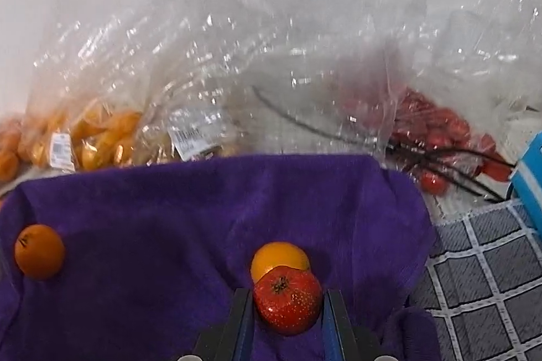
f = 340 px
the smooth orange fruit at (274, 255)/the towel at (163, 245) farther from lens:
The towel
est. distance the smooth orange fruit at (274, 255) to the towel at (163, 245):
0.091m
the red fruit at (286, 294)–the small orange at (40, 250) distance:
0.202m
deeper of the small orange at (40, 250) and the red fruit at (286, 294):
The small orange
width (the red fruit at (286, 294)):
0.024m
